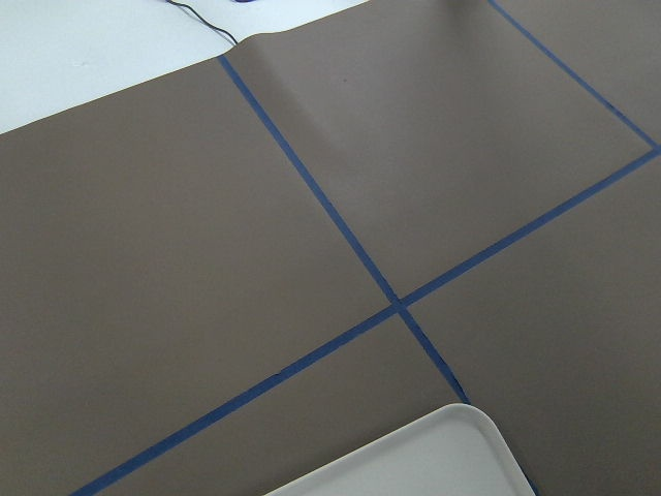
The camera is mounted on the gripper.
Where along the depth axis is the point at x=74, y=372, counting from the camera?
42.5 cm
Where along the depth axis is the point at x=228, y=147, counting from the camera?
55.0 cm
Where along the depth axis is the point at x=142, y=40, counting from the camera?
76.9 cm
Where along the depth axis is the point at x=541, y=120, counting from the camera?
59.9 cm
